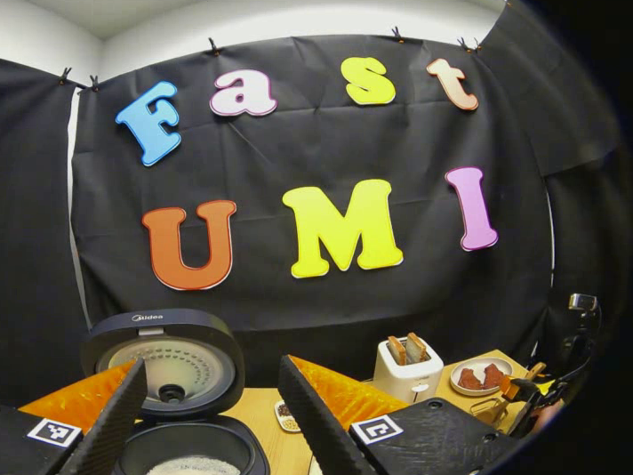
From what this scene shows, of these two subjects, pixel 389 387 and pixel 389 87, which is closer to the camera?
pixel 389 387

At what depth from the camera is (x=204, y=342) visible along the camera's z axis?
0.305 meters

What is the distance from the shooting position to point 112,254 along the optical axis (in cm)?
79.9

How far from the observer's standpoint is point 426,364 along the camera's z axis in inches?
19.19

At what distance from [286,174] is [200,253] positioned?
391mm

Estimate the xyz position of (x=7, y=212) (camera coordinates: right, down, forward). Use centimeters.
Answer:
(-90.4, -9.3, 46.8)

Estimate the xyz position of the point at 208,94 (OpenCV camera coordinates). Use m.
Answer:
(-0.353, -0.605, 0.874)

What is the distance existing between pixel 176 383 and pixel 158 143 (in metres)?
0.903

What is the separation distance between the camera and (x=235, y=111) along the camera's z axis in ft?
2.855

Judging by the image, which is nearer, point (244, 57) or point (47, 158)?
point (47, 158)

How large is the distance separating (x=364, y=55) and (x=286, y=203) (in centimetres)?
73.9

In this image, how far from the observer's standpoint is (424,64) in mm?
859

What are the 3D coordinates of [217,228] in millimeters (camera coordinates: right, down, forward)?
(-305, -33, 842)

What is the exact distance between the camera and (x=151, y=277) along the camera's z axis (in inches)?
32.20

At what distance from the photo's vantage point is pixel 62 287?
66.2cm

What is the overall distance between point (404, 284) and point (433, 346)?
27.4 cm

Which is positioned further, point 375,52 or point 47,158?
point 375,52

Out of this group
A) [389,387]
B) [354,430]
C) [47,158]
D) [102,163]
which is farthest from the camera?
[102,163]

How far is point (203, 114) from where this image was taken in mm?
867

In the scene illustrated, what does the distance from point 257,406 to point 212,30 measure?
1.878 m

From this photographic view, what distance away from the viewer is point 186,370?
322mm

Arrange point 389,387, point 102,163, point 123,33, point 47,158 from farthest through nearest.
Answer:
point 123,33 → point 102,163 → point 47,158 → point 389,387

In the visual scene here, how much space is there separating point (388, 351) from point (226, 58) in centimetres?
123.7
